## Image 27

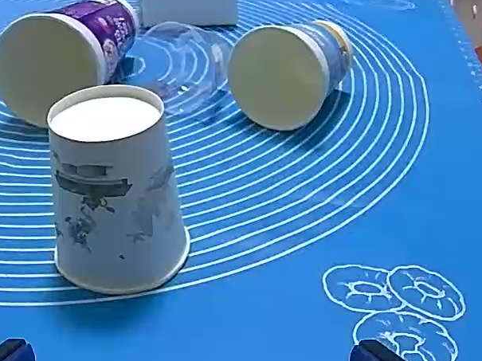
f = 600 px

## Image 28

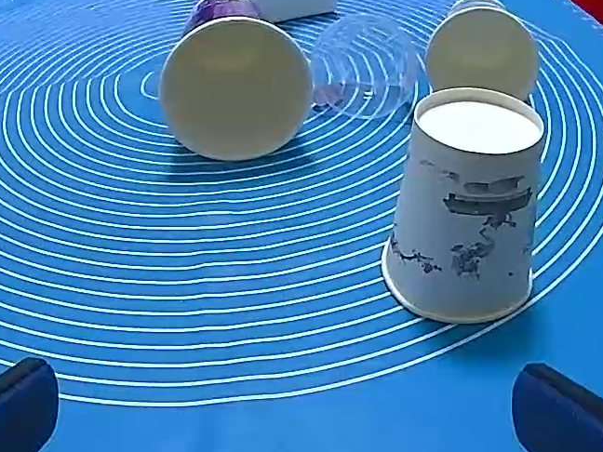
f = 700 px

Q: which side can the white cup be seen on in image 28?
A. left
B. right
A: B. right
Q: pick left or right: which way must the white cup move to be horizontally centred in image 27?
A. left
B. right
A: B. right
